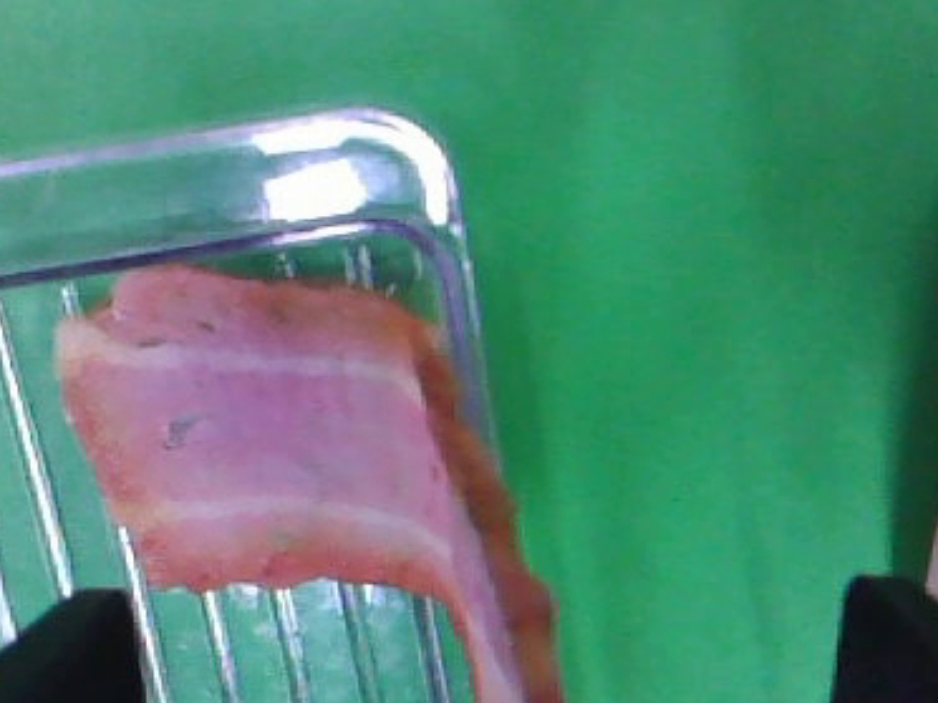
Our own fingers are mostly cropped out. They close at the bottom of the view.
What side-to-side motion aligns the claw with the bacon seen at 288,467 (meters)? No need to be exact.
left: 0.03 m
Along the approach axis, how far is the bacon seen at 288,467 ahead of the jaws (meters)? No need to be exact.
approx. 0.07 m
